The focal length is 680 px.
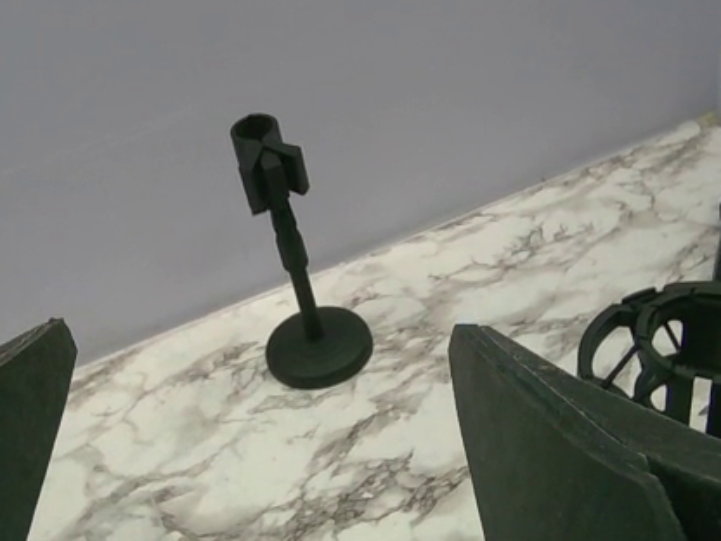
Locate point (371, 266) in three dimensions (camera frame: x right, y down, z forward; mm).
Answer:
(12, -5, 805)

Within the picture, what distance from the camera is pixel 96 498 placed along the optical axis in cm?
58.7

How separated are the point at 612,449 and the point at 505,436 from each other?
34 millimetres

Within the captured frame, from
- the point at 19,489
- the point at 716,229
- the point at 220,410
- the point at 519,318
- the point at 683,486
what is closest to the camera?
the point at 683,486

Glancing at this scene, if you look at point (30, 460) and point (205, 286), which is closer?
point (30, 460)

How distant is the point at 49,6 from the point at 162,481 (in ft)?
1.409

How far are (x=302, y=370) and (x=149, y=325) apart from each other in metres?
0.212

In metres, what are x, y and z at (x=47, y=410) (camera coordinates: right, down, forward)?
(-0.063, 0.028, 0.132)

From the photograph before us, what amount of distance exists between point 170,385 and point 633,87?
2.214 feet

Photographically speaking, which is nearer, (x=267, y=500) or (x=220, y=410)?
(x=267, y=500)

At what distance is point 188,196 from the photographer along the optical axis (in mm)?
702

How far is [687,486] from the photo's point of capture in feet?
0.212

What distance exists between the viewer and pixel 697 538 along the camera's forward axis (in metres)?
0.062

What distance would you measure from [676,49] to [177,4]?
0.633m

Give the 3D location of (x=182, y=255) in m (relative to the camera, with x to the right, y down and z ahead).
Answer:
(-0.196, -0.016, 0.733)

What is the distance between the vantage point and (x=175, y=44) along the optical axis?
622 millimetres

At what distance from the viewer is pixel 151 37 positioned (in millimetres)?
610

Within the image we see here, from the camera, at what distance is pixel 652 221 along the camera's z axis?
0.787 meters

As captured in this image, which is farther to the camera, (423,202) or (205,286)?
(423,202)

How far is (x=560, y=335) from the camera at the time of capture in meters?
0.664

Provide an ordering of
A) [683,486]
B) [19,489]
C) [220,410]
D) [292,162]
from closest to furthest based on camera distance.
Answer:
[683,486], [19,489], [292,162], [220,410]

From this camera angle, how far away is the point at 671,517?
0.066m

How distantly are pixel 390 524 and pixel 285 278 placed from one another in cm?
35.3
